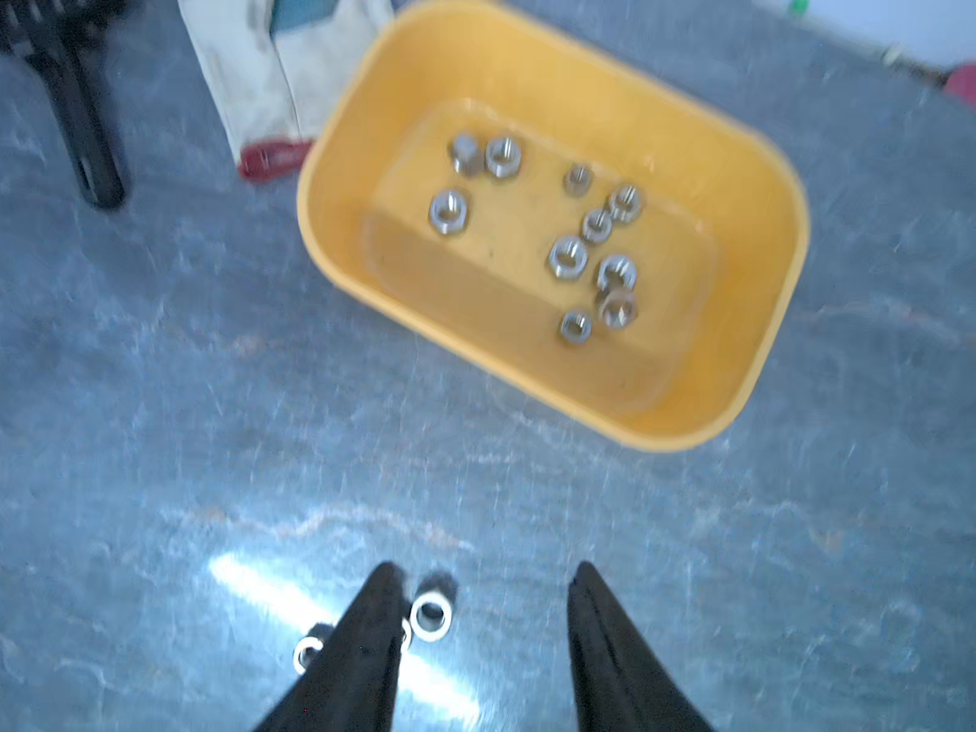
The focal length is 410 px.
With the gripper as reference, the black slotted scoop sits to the left.
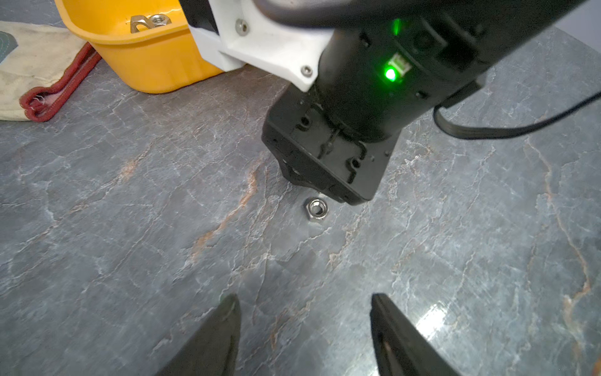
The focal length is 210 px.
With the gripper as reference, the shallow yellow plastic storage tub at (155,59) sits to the left.
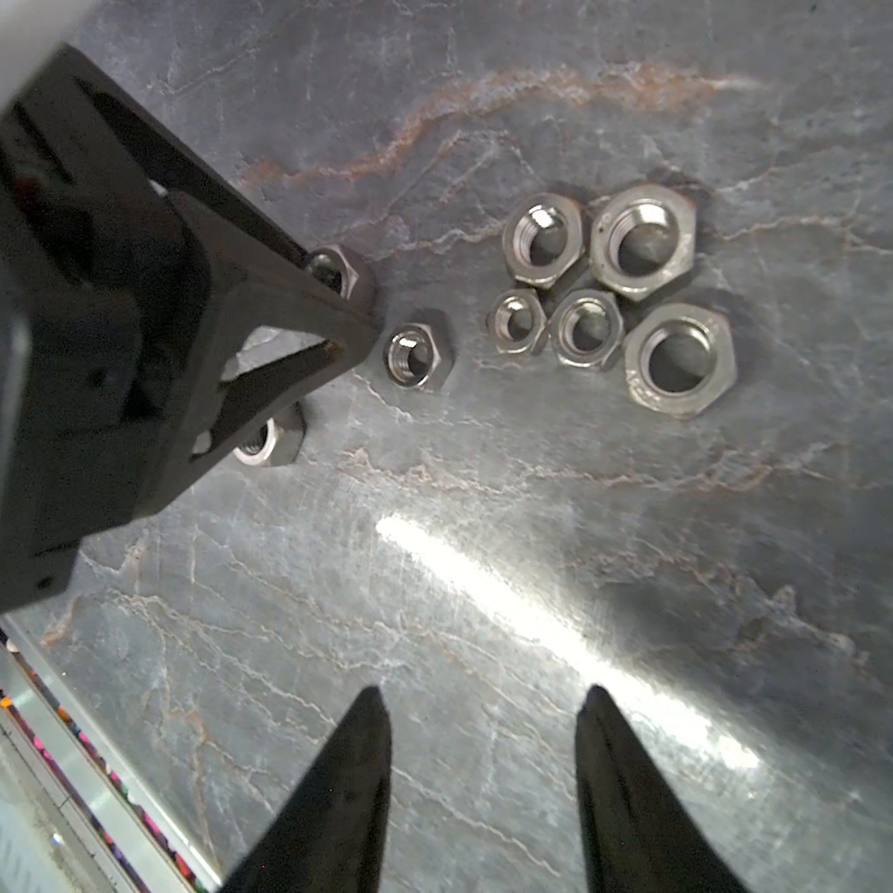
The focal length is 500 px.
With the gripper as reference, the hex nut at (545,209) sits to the right.
